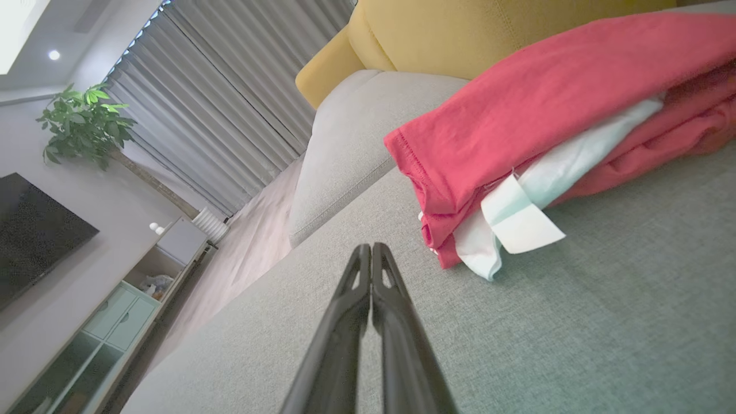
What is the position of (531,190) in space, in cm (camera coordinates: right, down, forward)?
(9.0, -2.2, 15.6)

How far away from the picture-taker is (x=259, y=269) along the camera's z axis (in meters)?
1.685

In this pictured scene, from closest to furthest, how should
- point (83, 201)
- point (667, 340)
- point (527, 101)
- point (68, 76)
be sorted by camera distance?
point (667, 340), point (527, 101), point (83, 201), point (68, 76)

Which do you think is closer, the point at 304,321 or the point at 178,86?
the point at 304,321

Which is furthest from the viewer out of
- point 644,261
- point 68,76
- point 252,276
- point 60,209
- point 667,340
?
point 68,76

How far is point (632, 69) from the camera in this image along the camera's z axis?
14.8 cm

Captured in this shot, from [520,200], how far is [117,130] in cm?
353.9

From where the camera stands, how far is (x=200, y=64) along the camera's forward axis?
3.050m

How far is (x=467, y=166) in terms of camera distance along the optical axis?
190 millimetres

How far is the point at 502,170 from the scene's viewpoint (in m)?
0.169

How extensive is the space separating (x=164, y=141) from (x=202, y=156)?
1.452ft

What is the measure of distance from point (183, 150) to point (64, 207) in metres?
1.533

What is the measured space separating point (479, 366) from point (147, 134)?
4361mm

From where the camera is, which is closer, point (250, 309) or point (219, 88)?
point (250, 309)

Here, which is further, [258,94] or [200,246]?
[258,94]

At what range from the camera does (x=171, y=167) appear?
354.5cm

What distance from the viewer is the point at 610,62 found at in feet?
0.521

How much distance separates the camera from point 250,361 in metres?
0.286

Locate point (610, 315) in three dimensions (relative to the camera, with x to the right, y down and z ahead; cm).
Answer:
(11.2, 4.0, 12.8)

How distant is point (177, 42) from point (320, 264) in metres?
3.852

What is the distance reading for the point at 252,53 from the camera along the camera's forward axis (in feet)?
10.041

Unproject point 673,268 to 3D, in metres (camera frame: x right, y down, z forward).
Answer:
(0.140, 0.018, 0.123)

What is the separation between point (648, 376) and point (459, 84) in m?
0.601
